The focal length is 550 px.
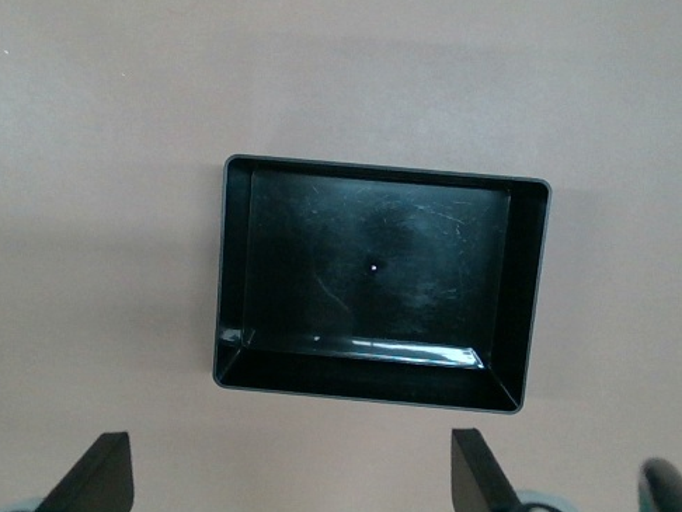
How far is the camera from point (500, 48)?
0.608m

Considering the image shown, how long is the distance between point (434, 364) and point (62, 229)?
0.480 meters

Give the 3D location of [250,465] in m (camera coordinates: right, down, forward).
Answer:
(-0.115, 0.265, 0.691)

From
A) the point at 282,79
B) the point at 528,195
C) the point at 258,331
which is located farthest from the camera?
the point at 258,331

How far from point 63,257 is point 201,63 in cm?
29.0

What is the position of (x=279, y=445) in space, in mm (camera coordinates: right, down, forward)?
(-77, 238, 686)

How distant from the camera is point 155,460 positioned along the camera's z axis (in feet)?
2.273

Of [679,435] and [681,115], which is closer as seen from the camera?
[681,115]

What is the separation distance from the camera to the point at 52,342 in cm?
67.4

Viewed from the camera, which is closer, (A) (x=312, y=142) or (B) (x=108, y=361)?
(A) (x=312, y=142)

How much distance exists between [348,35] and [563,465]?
57.8 cm

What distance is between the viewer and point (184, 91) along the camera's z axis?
0.625 metres

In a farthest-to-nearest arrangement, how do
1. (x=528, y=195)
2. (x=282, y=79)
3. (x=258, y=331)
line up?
(x=258, y=331)
(x=282, y=79)
(x=528, y=195)

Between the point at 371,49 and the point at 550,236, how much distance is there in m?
0.300

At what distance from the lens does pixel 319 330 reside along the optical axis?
0.662m

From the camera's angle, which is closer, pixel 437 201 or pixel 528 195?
pixel 528 195

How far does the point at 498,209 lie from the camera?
0.633 m

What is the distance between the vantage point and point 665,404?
66.4 cm

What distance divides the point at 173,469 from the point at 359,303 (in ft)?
1.059

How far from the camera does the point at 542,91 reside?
2.014ft

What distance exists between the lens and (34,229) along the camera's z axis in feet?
2.141

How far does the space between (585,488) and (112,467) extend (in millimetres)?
695

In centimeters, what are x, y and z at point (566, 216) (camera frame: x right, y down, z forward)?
(26.2, -4.6, 63.5)
